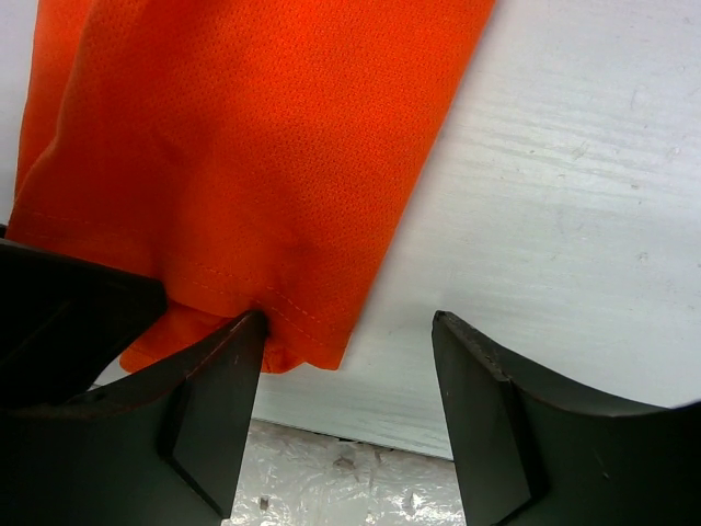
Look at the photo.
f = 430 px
**Question:** Range to the point at column 514, row 403, in mm?
**Answer:** 75 mm.

**Question:** Give me the depth of the point at column 349, row 156. (Unit: mm)
**Answer:** Maybe 128 mm.

**Question:** nearer the camera? the point at column 148, row 89 or the point at column 577, row 315
**Answer:** The point at column 148, row 89 sits closer.

**Question:** Which of the point at column 432, row 466 and the point at column 490, row 75 is at the front, depth-wise?
**Answer:** The point at column 490, row 75 is closer.

**Question:** What is the depth value of the point at column 613, row 238, in mm?
**Answer:** It's 142 mm away.

**Question:** Length of the straight line joining the point at column 577, row 315 and the point at column 432, row 466, in mm?
**Answer:** It comes to 76 mm.

